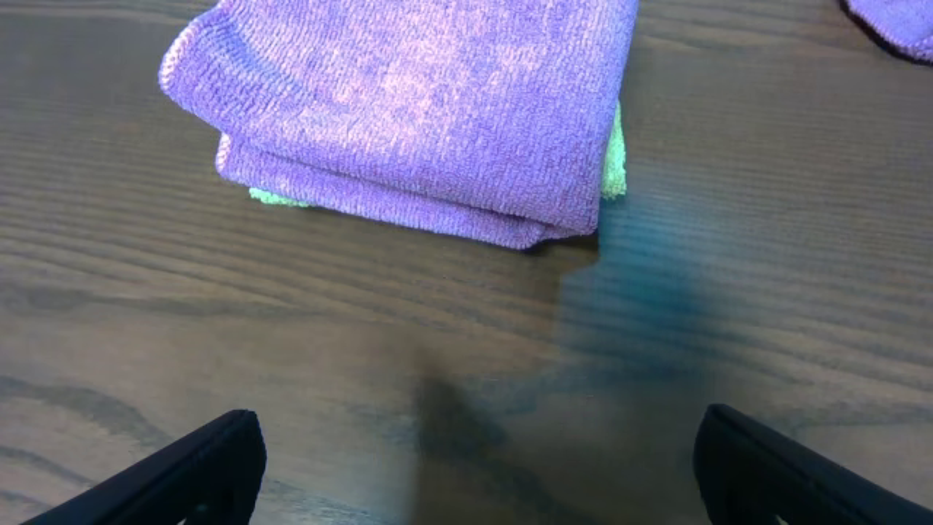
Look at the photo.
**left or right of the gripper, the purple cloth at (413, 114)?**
My answer: left.

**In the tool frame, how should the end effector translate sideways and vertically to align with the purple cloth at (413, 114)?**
Go 1.7 centimetres to the left and 4.9 centimetres up.

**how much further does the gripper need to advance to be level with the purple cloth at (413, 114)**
8.5 centimetres in the pointing direction.

